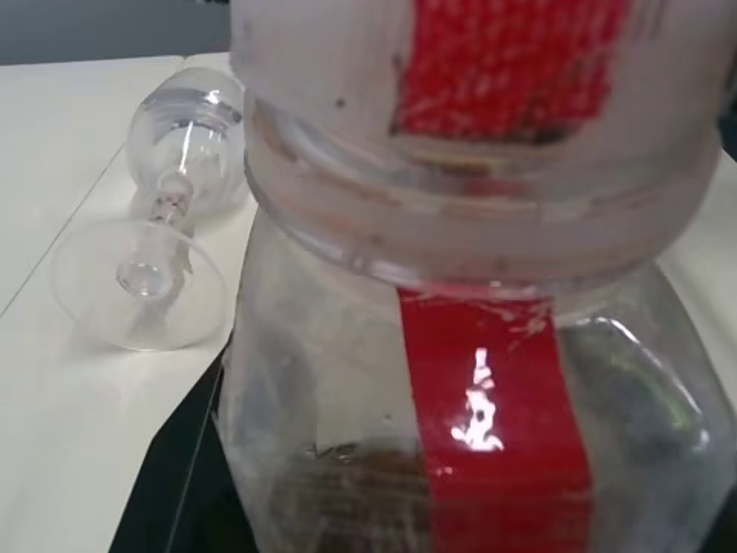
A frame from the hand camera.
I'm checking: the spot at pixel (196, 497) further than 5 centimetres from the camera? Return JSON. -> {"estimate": true}
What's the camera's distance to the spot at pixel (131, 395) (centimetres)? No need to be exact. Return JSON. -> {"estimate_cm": 27}
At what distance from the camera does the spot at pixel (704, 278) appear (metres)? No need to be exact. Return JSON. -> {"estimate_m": 0.31}
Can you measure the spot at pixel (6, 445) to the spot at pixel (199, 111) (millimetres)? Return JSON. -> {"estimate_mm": 198}
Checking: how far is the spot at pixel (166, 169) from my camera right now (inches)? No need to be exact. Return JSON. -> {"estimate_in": 14}
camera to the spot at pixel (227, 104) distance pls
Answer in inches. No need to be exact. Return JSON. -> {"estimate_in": 14}
